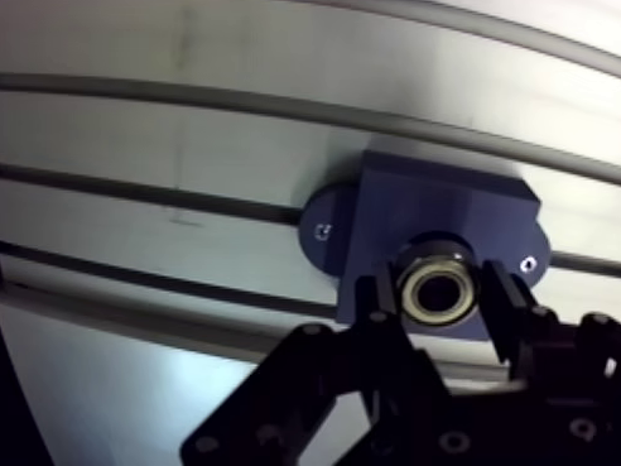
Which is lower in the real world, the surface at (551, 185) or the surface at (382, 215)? The surface at (551, 185).
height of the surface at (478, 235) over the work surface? 2.5 cm.
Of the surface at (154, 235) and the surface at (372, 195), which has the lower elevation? The surface at (154, 235).
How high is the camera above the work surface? 19.8 cm.
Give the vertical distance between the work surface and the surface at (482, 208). 2.5 cm.
